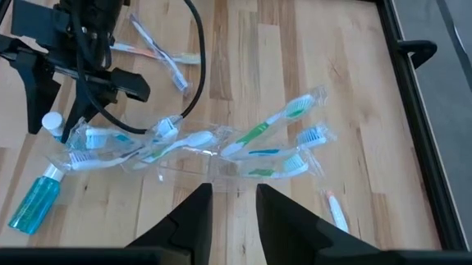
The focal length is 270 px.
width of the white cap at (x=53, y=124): 2.3 centimeters
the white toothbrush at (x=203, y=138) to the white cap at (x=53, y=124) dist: 18.1 centimeters
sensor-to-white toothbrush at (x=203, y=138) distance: 23.8 centimeters
